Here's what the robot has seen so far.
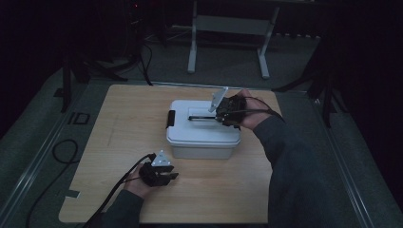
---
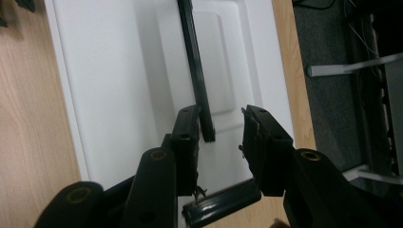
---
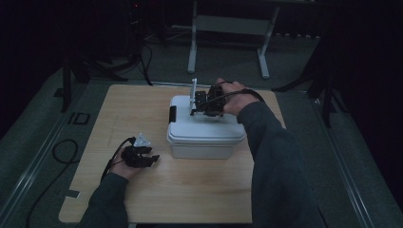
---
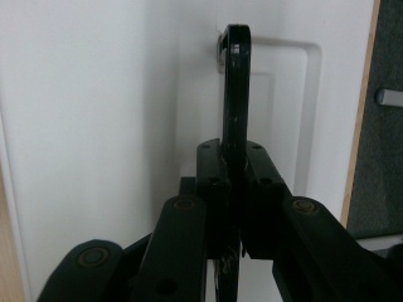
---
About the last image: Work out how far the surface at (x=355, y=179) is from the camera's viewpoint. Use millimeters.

1268 mm

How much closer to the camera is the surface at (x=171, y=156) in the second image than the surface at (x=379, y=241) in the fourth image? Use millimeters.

1299 mm

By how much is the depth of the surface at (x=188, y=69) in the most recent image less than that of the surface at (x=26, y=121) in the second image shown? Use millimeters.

32 mm

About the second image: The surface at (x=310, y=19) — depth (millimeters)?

1317 mm

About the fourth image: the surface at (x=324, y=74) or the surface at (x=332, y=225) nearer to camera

the surface at (x=332, y=225)

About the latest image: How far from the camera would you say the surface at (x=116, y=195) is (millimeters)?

203 mm

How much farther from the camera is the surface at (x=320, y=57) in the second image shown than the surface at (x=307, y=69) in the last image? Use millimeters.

1136 mm

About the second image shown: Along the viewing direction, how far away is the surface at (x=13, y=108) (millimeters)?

219 mm

